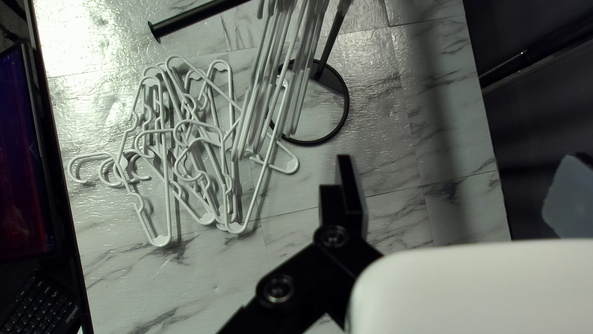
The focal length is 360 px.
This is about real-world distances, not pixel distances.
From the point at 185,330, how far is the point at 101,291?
0.15 meters

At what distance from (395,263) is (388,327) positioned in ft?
0.05

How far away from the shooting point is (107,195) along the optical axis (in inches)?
24.15

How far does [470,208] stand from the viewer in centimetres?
67.0

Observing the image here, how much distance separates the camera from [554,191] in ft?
0.47

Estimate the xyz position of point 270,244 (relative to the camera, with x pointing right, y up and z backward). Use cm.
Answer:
(-4.5, -13.7, -63.3)

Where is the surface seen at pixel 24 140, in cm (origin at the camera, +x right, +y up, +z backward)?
(-45.4, 4.4, -60.6)

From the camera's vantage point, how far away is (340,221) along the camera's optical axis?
0.11 metres

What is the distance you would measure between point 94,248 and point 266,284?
62.0 cm

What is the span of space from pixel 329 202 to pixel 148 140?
1.856 ft

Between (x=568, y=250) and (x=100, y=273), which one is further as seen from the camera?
(x=100, y=273)

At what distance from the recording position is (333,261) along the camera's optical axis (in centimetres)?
9.6

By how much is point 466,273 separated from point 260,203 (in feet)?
1.89

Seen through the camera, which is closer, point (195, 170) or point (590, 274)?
point (590, 274)

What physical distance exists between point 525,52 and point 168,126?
2.319 feet

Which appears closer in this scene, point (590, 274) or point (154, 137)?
point (590, 274)

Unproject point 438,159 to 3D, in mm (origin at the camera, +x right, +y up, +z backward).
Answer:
(269, 14, -673)

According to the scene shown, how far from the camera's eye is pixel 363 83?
2.203 feet

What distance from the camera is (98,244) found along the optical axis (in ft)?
1.99

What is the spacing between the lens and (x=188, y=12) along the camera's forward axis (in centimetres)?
31.2

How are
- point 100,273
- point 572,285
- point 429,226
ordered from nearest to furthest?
point 572,285
point 100,273
point 429,226

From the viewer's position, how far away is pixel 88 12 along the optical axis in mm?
630

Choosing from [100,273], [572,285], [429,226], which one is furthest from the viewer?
[429,226]
